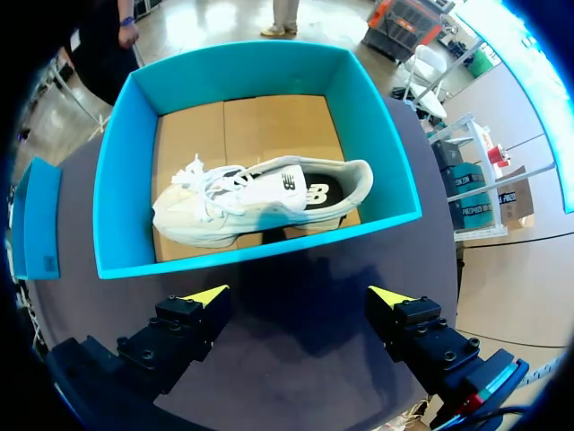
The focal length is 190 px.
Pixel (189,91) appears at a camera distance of 0.233 meters.
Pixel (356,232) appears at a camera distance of 0.168 meters.
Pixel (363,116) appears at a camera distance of 0.248 meters.
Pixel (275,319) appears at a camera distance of 0.272 meters.
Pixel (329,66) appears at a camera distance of 0.256 meters.
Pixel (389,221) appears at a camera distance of 0.179 meters.
